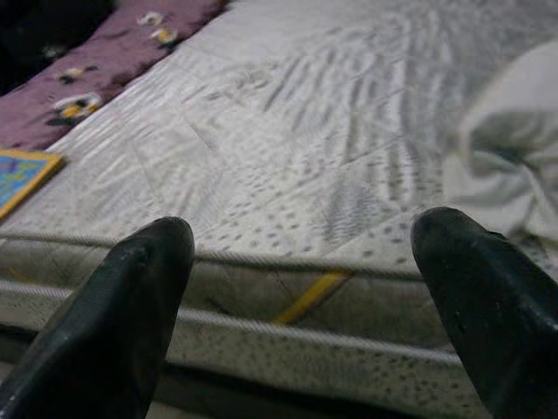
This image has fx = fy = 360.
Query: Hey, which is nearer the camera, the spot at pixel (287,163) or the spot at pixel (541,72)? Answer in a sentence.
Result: That would be the spot at pixel (541,72).
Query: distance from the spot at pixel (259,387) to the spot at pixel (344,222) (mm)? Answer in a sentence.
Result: The distance is about 258 mm.
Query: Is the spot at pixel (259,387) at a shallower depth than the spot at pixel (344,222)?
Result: No.
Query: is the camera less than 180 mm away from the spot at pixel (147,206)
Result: No.
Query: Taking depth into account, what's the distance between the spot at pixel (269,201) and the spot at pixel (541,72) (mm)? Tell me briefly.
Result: Estimated: 257 mm.
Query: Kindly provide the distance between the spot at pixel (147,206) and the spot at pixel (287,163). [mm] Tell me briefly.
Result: approx 179 mm
